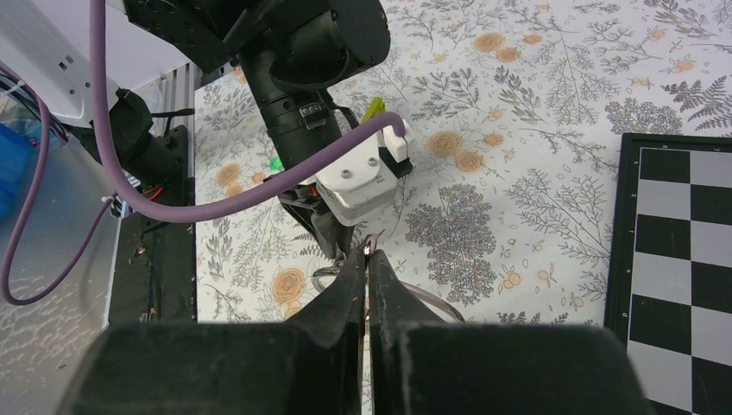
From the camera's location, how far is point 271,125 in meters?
0.293

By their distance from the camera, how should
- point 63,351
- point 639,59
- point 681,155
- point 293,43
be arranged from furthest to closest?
point 63,351, point 639,59, point 681,155, point 293,43

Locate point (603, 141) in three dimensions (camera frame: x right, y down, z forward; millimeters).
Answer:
(237, -71, 374)

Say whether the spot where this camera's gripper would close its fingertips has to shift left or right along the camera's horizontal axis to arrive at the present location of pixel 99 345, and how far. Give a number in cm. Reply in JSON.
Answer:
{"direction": "left", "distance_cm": 2.4}

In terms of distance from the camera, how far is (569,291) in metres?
0.312

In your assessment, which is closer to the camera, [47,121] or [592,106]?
[592,106]

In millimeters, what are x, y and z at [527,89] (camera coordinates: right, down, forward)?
(188, -145, 440)

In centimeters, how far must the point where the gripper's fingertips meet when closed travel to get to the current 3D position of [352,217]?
10.4

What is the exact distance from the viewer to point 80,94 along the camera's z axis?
411mm

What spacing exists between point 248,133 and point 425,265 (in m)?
0.355

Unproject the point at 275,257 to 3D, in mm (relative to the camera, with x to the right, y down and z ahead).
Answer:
(-107, 52, 426)

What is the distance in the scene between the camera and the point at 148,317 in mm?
435

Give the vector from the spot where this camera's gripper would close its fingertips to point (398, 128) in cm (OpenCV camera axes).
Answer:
(1.9, -7.1, 8.7)

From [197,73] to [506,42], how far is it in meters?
0.579

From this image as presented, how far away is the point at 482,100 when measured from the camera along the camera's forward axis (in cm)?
45.2

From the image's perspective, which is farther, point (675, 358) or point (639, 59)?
point (639, 59)

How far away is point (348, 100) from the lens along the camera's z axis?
531 mm

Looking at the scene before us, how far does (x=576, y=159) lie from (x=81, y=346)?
23.54 inches

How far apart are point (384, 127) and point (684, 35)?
0.410 m

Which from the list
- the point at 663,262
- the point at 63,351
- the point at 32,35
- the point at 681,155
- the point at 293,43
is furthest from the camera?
the point at 63,351

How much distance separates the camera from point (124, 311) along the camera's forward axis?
0.450 meters

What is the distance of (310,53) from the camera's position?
24.4 cm

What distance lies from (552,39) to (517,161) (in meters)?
0.199

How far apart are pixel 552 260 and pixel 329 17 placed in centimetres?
26.7

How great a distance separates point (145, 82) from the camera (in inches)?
30.04

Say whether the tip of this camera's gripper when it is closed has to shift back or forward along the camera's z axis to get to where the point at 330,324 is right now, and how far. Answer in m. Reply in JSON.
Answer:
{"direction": "back", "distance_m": 0.072}

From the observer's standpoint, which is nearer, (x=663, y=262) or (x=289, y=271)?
(x=663, y=262)
